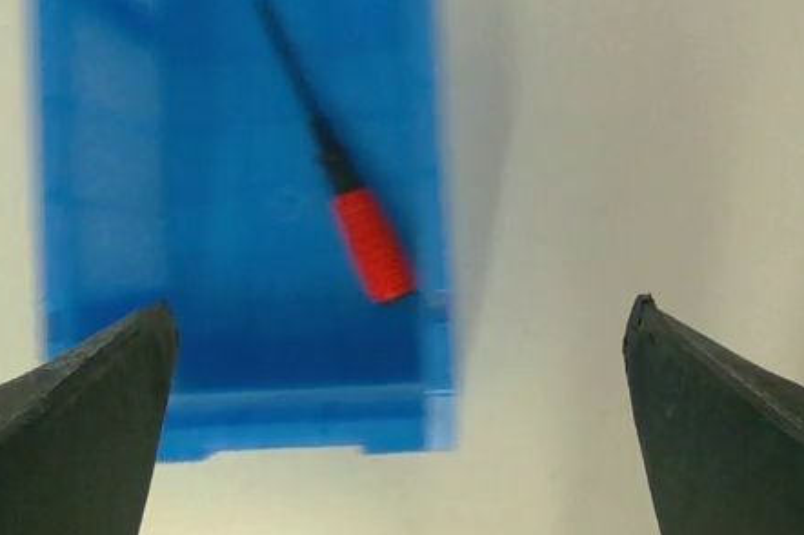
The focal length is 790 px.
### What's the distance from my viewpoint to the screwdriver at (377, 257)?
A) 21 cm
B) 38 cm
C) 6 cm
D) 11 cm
B) 38 cm

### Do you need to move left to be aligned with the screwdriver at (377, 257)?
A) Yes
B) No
A) Yes

